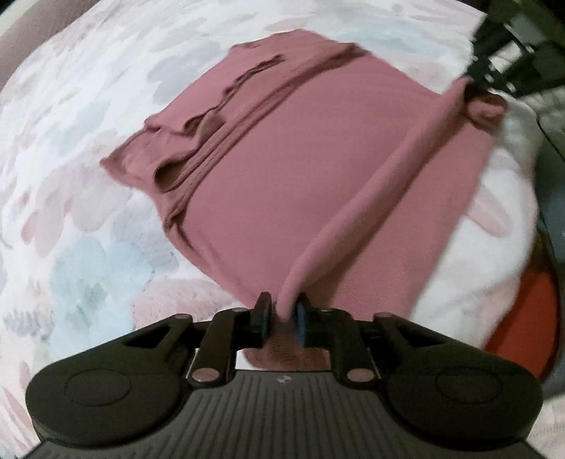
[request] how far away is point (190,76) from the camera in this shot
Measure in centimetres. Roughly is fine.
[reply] Roughly 35 centimetres.
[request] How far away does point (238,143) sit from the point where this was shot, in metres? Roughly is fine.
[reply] Roughly 0.24 metres.
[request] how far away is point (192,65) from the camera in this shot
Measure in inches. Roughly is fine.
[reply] Roughly 14 inches.
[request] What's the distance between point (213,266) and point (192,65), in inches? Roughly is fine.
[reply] Roughly 15 inches.
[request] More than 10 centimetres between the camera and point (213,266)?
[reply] Yes.
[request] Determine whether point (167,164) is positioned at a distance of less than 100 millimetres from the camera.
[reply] No.
